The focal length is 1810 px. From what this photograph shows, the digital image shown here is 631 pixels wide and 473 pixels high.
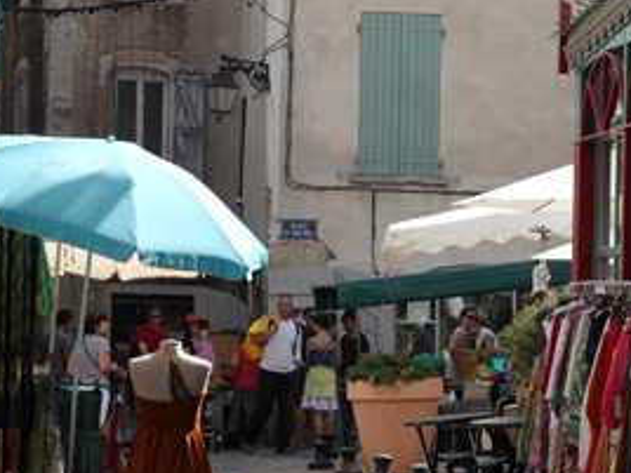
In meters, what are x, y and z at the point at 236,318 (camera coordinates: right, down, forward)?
(-1.11, 1.16, 25.46)

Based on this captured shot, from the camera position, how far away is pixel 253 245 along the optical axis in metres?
9.15

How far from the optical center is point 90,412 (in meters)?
8.99

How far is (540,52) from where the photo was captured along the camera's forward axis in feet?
77.7

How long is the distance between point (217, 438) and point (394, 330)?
9.30 ft

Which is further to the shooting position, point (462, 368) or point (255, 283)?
point (255, 283)

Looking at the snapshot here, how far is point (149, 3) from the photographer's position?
89.3 feet

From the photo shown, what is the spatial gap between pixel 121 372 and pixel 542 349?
351 inches

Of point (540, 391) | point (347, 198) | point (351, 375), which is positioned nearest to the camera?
point (540, 391)

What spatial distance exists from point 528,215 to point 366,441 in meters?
2.72

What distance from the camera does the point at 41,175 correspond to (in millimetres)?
8746

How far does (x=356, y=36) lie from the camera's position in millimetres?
23235

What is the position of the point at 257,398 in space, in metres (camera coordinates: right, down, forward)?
(-0.67, 1.88, 20.99)

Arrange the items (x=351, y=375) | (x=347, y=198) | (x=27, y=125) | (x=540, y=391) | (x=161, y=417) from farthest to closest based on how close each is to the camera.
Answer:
(x=27, y=125), (x=347, y=198), (x=351, y=375), (x=540, y=391), (x=161, y=417)

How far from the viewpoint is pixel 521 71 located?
23577 millimetres

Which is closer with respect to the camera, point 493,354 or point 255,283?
point 493,354

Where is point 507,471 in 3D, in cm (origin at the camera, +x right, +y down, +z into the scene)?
(152, 186, 1423)

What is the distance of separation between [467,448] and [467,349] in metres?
3.36

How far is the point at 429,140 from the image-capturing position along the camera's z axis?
23.3 m

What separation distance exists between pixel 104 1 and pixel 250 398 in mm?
8140

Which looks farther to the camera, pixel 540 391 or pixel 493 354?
pixel 493 354

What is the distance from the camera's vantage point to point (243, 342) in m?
21.6

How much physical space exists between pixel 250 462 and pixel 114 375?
2057 millimetres
